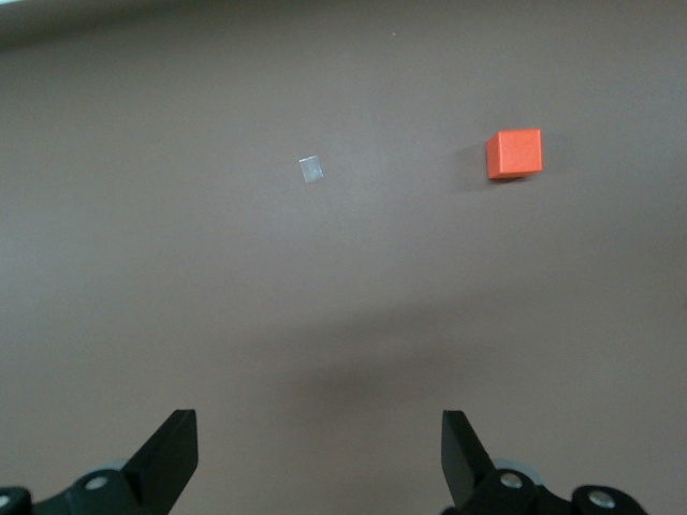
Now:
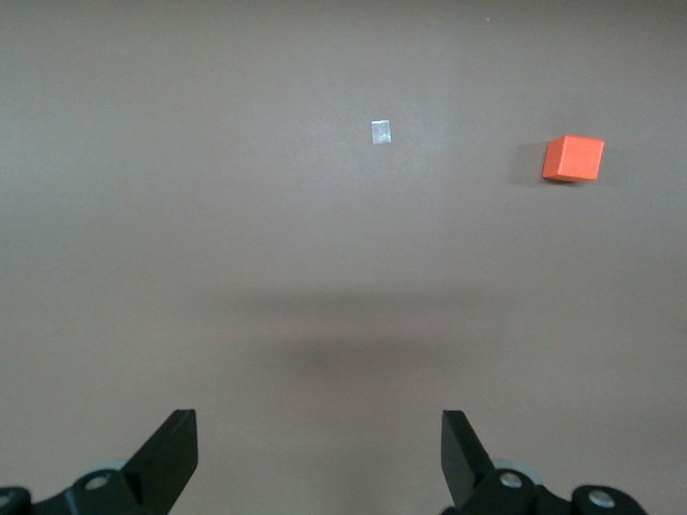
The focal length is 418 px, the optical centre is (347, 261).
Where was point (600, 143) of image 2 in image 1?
[536, 132]
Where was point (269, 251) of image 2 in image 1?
[223, 315]
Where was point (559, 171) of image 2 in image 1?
[501, 169]
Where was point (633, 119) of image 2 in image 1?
[566, 101]
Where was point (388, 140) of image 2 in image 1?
[320, 175]
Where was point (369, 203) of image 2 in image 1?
[315, 243]
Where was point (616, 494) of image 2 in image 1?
on the gripper
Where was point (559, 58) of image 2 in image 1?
[475, 57]
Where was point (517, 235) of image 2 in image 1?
[477, 243]
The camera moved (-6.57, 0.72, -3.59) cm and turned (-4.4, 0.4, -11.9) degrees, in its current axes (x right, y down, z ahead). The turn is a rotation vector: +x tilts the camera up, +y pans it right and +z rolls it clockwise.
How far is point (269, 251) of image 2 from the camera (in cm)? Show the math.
Same point in image 1: (223, 315)
Lens distortion: small
Without the rotation = (223, 315) rotated by (4.4, -0.4, 11.9) degrees = (215, 256)
Shift in x = 215 - 269 = -54 px
Pixels from centre = 215 - 347 = -132 px
Depth = (focal length * move right - pixels from centre * move ahead) / shift = (418 * (-6.57) - (-132) * (-3.59)) / (-54) = (-2746.26 - 473.88) / (-54) = -3220.14 / (-54) = 59.6 cm
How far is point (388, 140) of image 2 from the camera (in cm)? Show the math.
Same point in image 1: (320, 175)
Lens distortion: small
Without the rotation = (320, 175) rotated by (4.4, -0.4, 11.9) degrees = (339, 137)
Shift in x = 339 - 388 = -49 px
Pixels from centre = 339 - 347 = -8 px
Depth = (focal length * move right - pixels from centre * move ahead) / shift = (418 * (-6.57) - (-8) * (-3.59)) / (-49) = (-2746.26 - 28.72) / (-49) = -2774.98 / (-49) = 56.6 cm
